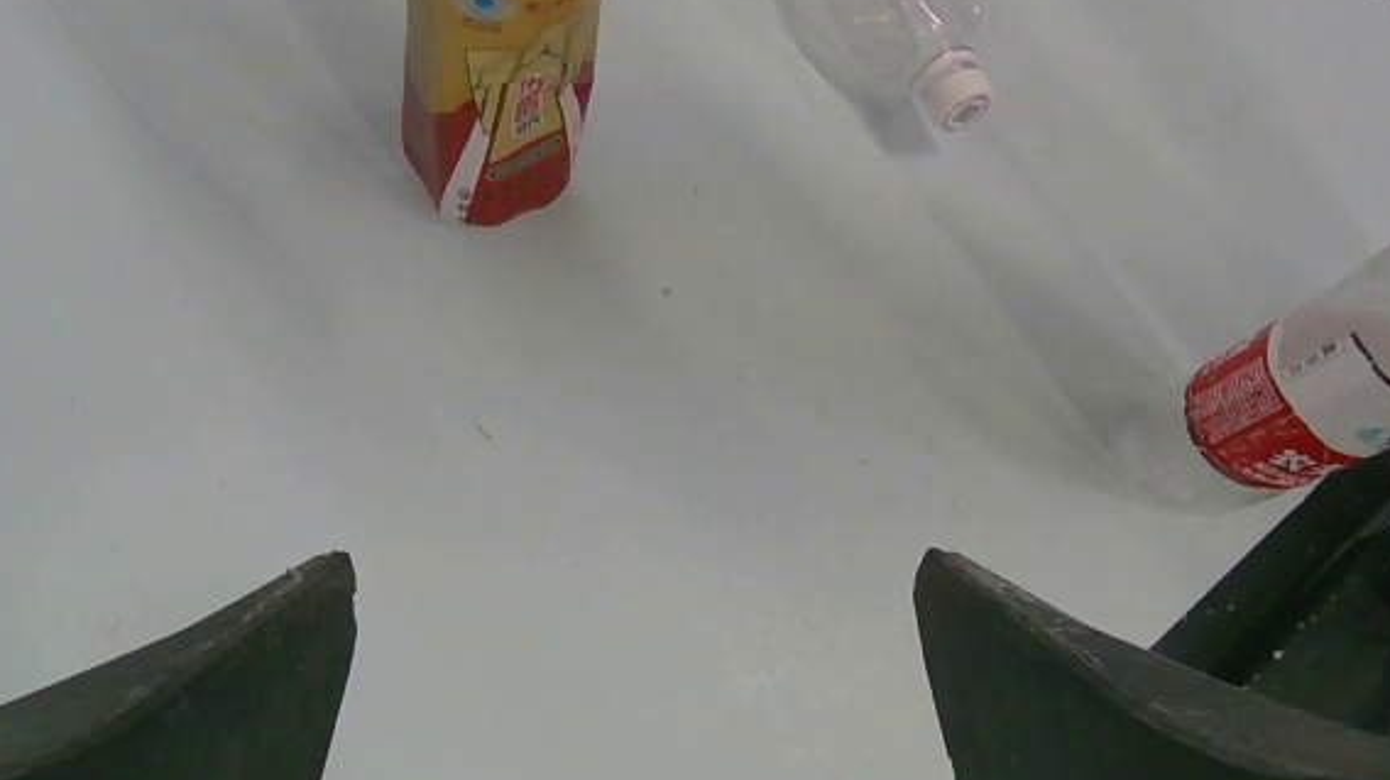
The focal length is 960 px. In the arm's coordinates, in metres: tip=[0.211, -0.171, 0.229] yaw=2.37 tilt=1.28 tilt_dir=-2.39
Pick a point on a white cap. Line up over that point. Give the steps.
White cap: pixel (950, 89)
Spot straight below the gripper: (546, 737)
Offset right in the image ≈ 0.174 m
Offset up in the image ≈ 0.288 m
Image right, in the arm's axes = (cos(yaw), sin(yaw)) = (cos(2.37), sin(2.37)) = (-0.717, 0.697)
Image up, in the arm's axes = (-sin(yaw), cos(yaw)) = (-0.697, -0.717)
Move = offset right · image right + offset up · image up = 0.174 · (-0.717, 0.697) + 0.288 · (-0.697, -0.717) = (-0.325, -0.085) m
Goal = tip + move = (0.211, -0.171) + (-0.325, -0.085) = (-0.114, -0.256) m
Length of the move = √((-0.325)² + (-0.085)²) = 0.336 m
Lined up already (within 0.02 m)? 0.336 ≥ 0.02, so no
